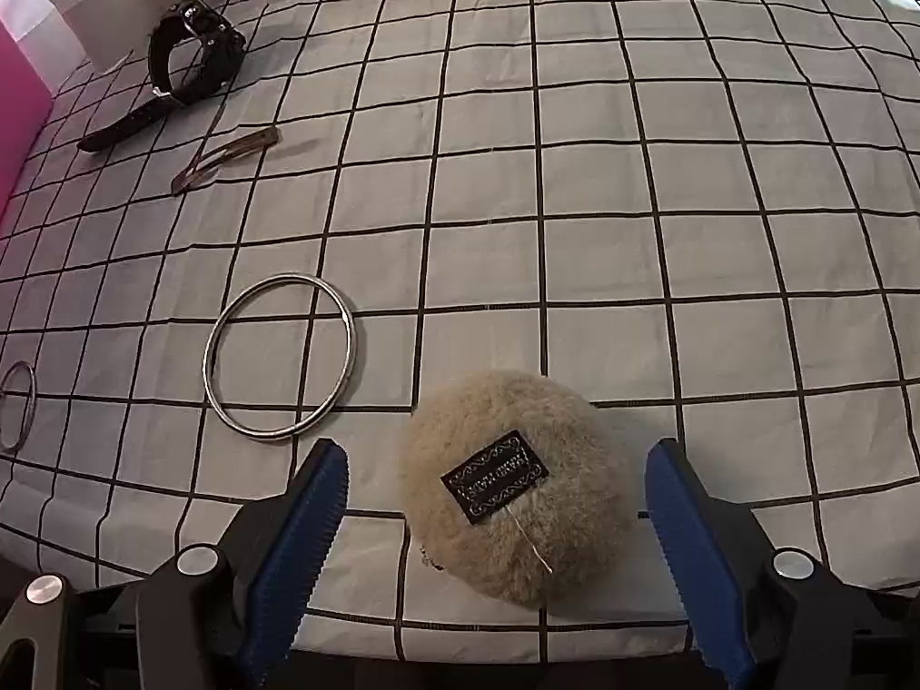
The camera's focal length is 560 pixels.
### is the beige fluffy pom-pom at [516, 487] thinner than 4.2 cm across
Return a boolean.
False

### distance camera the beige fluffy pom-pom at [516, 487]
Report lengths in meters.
0.142 m

